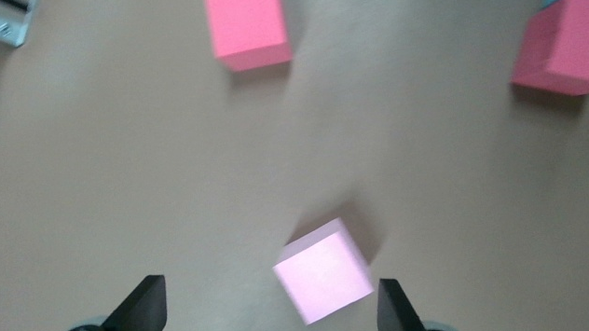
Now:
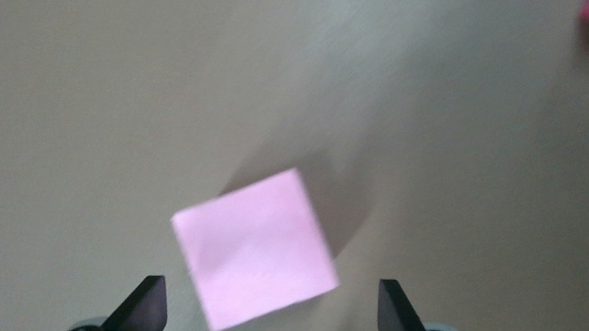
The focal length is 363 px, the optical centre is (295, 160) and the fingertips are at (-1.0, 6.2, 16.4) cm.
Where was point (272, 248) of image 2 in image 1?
[332, 275]
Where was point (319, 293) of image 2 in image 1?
[361, 297]
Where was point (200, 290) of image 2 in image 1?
[297, 304]
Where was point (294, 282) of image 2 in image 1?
[347, 292]
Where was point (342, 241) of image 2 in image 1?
[372, 256]
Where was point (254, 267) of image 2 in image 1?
[324, 287]
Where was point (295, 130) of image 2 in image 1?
[332, 188]
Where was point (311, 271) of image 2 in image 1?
[356, 285]
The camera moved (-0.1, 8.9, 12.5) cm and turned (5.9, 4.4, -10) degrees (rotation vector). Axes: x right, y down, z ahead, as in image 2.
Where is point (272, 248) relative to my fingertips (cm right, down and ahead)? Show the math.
Same point in image 1: (332, 275)
Lens distortion: small
With the camera's turn undone = (332, 275) rotated by (-5.9, -4.4, 10) degrees = (280, 320)
Shift in y = 320 - 248 = 72 px
Pixels from centre = 320 - 160 = 160 px
Depth = (focal length * move down - pixels from centre * move ahead) / shift = (363 * 8.9 - 160 * 12.5) / 72 = (3230.7 - 2000) / 72 = 1230.7 / 72 = 17.1 cm
Right of the camera = (x - centre x) * depth / focal length = (272 - 295) * 17.1 / 363 = -1.1 cm
Down from the camera = (y - centre y) * depth / focal length = (248 - 160) * 17.1 / 363 = 4.1 cm
Offset = (right, down, depth) - fingertips = (-1.1, 4.1, 17.1) - (-1.0, 6.2, 16.4) = (-0.1, -2.1, 0.7) cm
Would closing now pinch that exact spot? no
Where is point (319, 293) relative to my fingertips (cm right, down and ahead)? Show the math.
Same point in image 1: (361, 297)
Lens distortion: small
With the camera's turn undone = (361, 297) rotated by (-5.9, -4.4, 10) degrees = (306, 348)
Shift in y = 348 - 293 = 55 px
Pixels from centre = 348 - 160 = 188 px
Depth = (focal length * move down - pixels from centre * move ahead) / shift = (363 * 8.9 - 188 * 12.5) / 55 = (3230.7 - 2350) / 55 = 880.7 / 55 = 16.0 cm
Right of the camera = (x - centre x) * depth / focal length = (319 - 295) * 16.0 / 363 = 1.1 cm
Down from the camera = (y - centre y) * depth / focal length = (293 - 160) * 16.0 / 363 = 5.9 cm
Offset = (right, down, depth) - fingertips = (1.1, 5.9, 16.0) - (-1.0, 6.2, 16.4) = (2.1, -0.3, -0.4) cm
Would closing now pinch that exact spot? maybe
